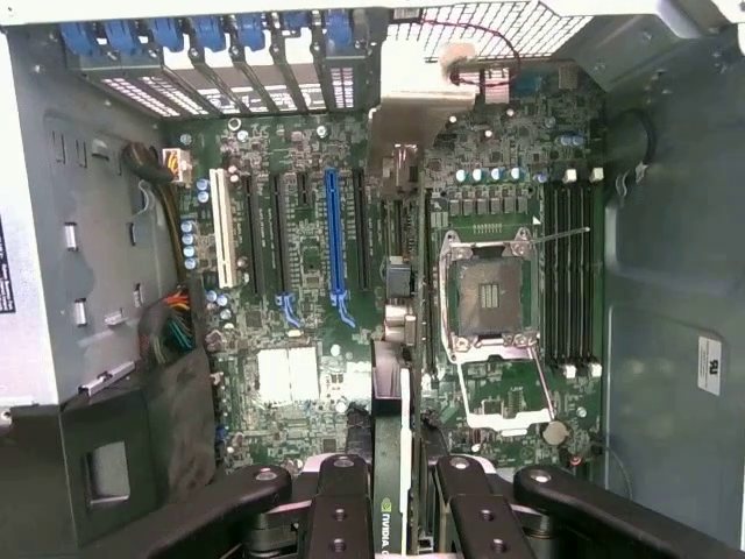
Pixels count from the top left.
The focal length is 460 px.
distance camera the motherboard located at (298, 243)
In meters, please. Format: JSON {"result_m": 0.346}
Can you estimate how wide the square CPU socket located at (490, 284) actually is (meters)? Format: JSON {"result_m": 0.047}
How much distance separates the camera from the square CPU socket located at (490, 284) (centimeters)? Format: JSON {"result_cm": 35.3}
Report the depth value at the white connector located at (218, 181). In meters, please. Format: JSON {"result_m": 0.328}
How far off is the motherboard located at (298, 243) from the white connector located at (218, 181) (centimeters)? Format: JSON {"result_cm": 7.3}
